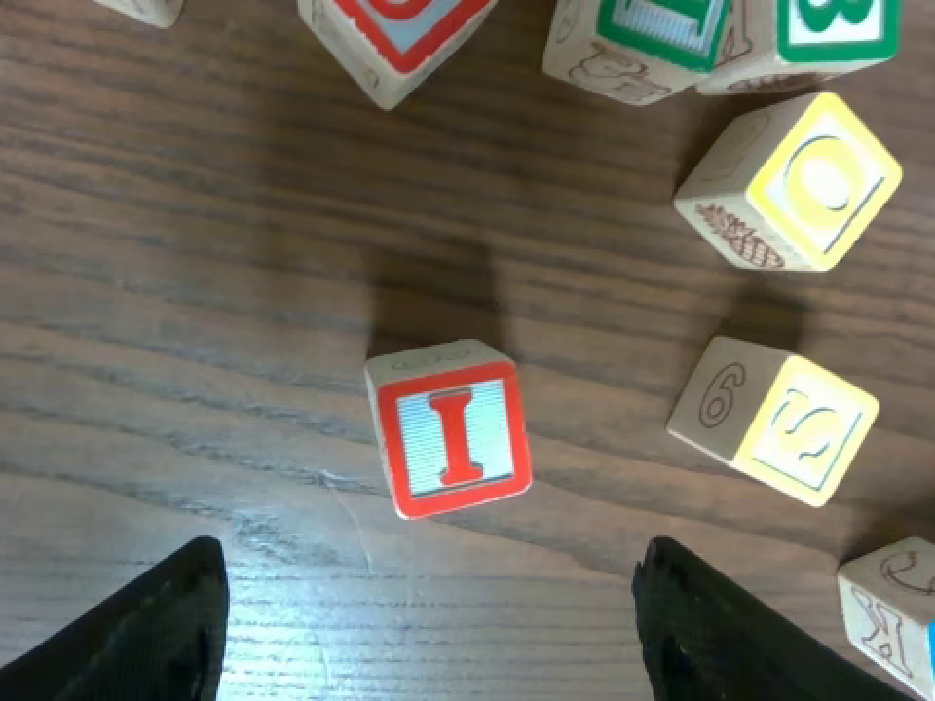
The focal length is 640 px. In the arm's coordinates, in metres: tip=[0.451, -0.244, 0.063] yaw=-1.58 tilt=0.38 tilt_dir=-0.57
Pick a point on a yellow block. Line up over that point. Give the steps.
Yellow block: at (817, 411)
Spot straight below the gripper: (384, 490)
Gap right in the image ~ 0.101 m
Gap up in the image ~ 0.013 m
Image right, in the arm's axes = (cos(yaw), sin(yaw)) = (cos(-1.58), sin(-1.58)) = (-0.009, -1.000)
Image up, in the arm's axes = (-sin(yaw), cos(yaw)) = (1.000, -0.009)
Move = gap right * image right + gap up * image up = 0.101 * (-0.009, -1.000) + 0.013 * (1.000, -0.009) = (0.012, -0.101) m
Target = tip + move = (0.451, -0.244) + (0.012, -0.101) = (0.463, -0.345) m
Length of the move = sqrt(0.012**2 + (-0.101)**2) = 0.102 m
Lined up before moving (within 0.02 m)? 0.102 >= 0.02, so no
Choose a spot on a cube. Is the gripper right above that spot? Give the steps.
Cube: at (768, 411)
Spot straight below the gripper: (384, 490)
Gap right in the image ~ 0.088 m
Gap up in the image ~ 0.013 m
Image right, in the arm's axes = (cos(yaw), sin(yaw)) = (cos(-1.58), sin(-1.58)) = (-0.009, -1.000)
Image up, in the arm's axes = (-sin(yaw), cos(yaw)) = (1.000, -0.009)
Move = gap right * image right + gap up * image up = 0.088 * (-0.009, -1.000) + 0.013 * (1.000, -0.009) = (0.012, -0.088) m
Target = tip + move = (0.451, -0.244) + (0.012, -0.088) = (0.463, -0.332) m
Length of the move = sqrt(0.012**2 + (-0.088)**2) = 0.089 m
Lined up (within 0.02 m)? 0.089 >= 0.02, so no
